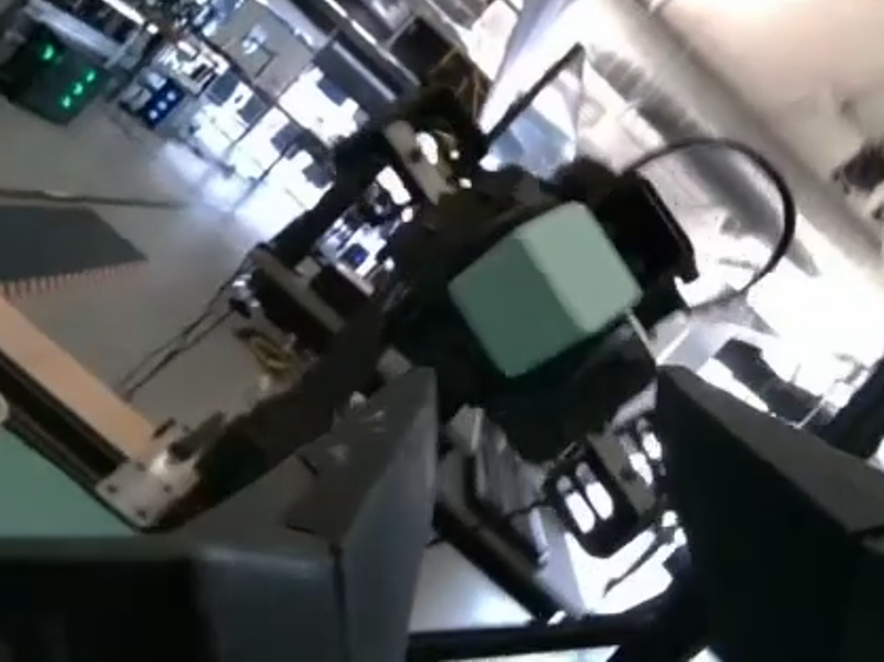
Along the approach axis only, how far from the fingertips to the mint-teal block at (544,290)? A rough figure will do. -> 7 cm
Does the direction the gripper faces take it within 2.2 cm of the mint-teal block at (544,290)? Answer yes or no. -> Yes
